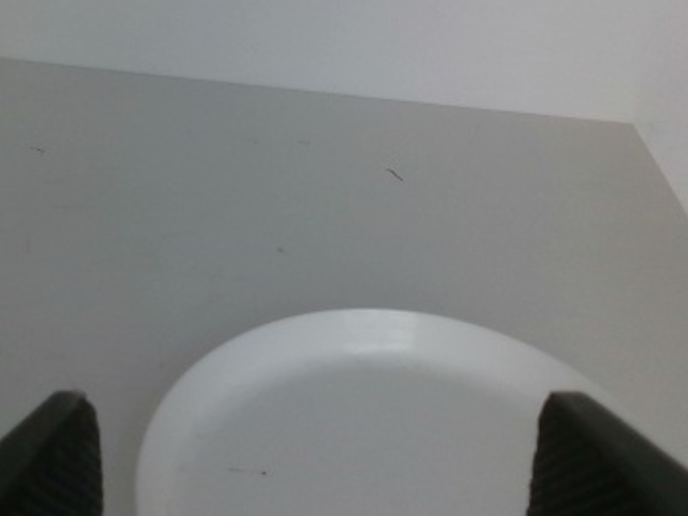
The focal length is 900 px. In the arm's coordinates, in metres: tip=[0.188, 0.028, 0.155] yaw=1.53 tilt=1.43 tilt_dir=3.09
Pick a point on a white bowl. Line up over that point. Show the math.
White bowl: at (437, 431)
Spot straight below the gripper: below the picture
Error right in the picture ≈ 0.069 m
Error up in the picture ≈ 0.183 m
Picture right, in the arm's axes = (cos(yaw), sin(yaw)) = (cos(1.53), sin(1.53)) = (0.041, 0.999)
Picture up, in the arm's axes = (-sin(yaw), cos(yaw)) = (-0.999, 0.041)
Move = error right × picture right + error up × picture up = 0.069 × (0.041, 0.999) + 0.183 × (-0.999, 0.041) = (-0.180, 0.076) m
New position = tip + move = (0.188, 0.028) + (-0.180, 0.076) = (0.008, 0.104) m
Length of the move = √((-0.180)² + 0.076²) = 0.195 m
Lined up to begin with (within 0.02 m)? 0.195 ≥ 0.02, so no
